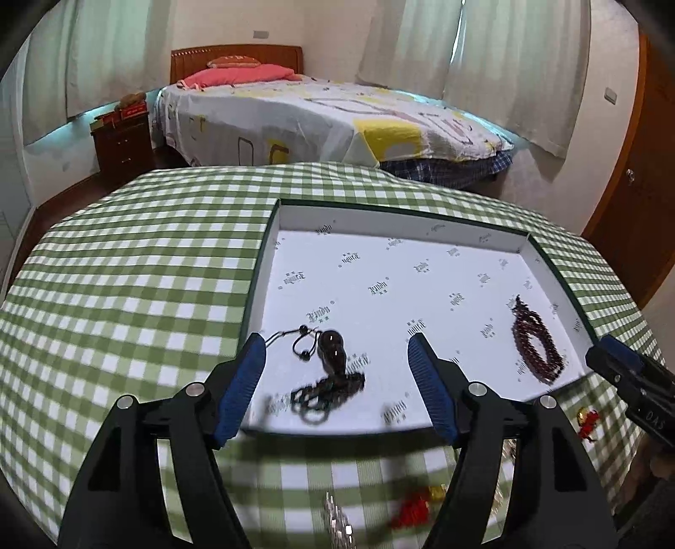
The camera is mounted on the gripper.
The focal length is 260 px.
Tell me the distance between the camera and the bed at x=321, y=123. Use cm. ~46.8 centimeters
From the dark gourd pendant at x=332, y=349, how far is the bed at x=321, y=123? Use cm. ~46.9 centimeters
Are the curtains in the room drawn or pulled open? Drawn
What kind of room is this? A bedroom
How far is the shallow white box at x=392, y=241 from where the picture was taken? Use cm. ~27.6 centimeters
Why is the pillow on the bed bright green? It isn't green; it's red.
